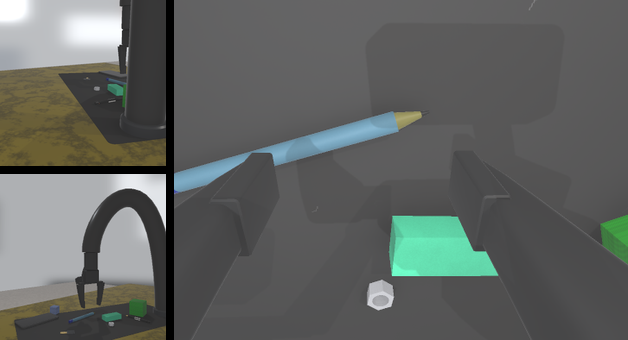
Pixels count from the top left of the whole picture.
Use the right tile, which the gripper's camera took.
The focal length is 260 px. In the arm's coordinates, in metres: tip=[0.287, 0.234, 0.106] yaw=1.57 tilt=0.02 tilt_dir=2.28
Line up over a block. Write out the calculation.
Block: pixel (434, 249)
Spot straight below the gripper: (363, 141)
Gap right in the image ≈ 0.038 m
Gap up in the image ≈ -0.061 m
Image right, in the arm's axes = (cos(yaw), sin(yaw)) = (cos(1.57), sin(1.57)) = (0.001, 1.000)
Image up, in the arm's axes = (-sin(yaw), cos(yaw)) = (-1.000, 0.001)
Move = gap right × image right + gap up × image up = 0.038 × (0.001, 1.000) + (-0.061) × (-1.000, 0.001) = (0.061, 0.038) m
New position = tip + move = (0.287, 0.234) + (0.061, 0.038) = (0.348, 0.272) m
Length of the move = √(0.061² + 0.038²) = 0.072 m
Lined up already (within 0.02 m)? 0.072 ≥ 0.02, so no
